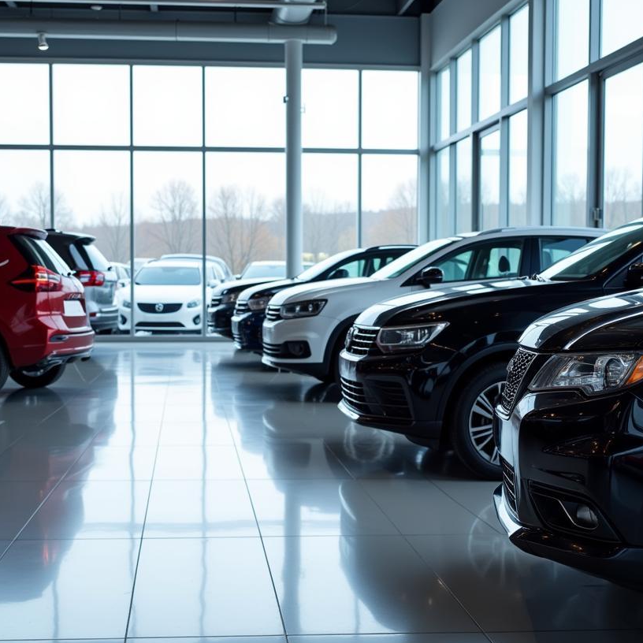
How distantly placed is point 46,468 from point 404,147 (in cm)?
1314

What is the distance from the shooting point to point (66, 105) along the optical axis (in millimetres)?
17241

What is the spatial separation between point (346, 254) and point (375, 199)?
677cm

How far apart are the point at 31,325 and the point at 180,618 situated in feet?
19.8

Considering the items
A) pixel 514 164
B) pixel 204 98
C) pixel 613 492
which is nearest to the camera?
pixel 613 492

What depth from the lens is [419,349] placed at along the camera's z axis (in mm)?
5391

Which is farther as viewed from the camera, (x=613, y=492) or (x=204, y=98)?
(x=204, y=98)

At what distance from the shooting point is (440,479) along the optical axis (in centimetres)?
557

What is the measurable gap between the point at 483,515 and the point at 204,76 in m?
14.0

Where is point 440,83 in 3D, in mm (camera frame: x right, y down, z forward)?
(2137, -4266, 17288)

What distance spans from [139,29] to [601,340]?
13990 millimetres

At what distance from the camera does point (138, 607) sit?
133 inches

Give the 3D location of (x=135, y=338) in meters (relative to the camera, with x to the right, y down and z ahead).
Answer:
(-3.30, 0.30, 17.13)

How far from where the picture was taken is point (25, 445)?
6646 mm

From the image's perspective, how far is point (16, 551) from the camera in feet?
13.3

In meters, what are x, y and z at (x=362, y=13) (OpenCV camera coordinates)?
(0.73, -5.50, 17.26)

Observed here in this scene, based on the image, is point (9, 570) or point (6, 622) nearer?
point (6, 622)

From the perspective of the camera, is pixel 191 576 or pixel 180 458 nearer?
pixel 191 576

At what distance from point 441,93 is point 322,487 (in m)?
13.1

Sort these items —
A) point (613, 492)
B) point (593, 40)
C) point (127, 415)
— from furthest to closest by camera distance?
point (593, 40), point (127, 415), point (613, 492)

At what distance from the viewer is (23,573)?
3.74 meters

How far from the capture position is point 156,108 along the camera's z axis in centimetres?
1732

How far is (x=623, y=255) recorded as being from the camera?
509 cm
